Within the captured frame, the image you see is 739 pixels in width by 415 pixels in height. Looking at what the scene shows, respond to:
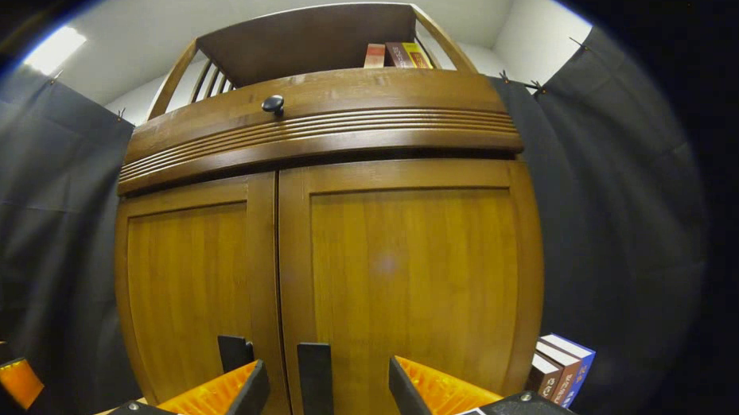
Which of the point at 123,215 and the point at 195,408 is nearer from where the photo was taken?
the point at 195,408

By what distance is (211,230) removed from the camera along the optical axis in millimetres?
242

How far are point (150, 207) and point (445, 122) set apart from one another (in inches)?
15.17

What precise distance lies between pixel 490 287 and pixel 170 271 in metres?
0.359

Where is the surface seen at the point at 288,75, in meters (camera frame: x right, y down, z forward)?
(-0.244, -0.523, 0.733)

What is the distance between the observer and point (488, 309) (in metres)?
0.216

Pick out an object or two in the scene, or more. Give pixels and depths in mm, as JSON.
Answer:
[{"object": "shoe cabinet", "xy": [326, 285], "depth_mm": 224}]

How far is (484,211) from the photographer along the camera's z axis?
240 mm

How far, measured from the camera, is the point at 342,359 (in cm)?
20.5

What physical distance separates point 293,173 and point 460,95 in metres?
0.238

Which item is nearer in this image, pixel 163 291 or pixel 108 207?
pixel 163 291

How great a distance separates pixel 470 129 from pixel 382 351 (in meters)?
0.282

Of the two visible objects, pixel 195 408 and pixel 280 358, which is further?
pixel 280 358

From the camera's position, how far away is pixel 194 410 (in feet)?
0.176

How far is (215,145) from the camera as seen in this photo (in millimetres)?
265

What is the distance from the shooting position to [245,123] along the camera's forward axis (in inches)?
10.83

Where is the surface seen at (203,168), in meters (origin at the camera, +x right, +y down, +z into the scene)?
(-0.192, -0.061, 0.253)

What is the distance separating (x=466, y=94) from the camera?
0.287 m
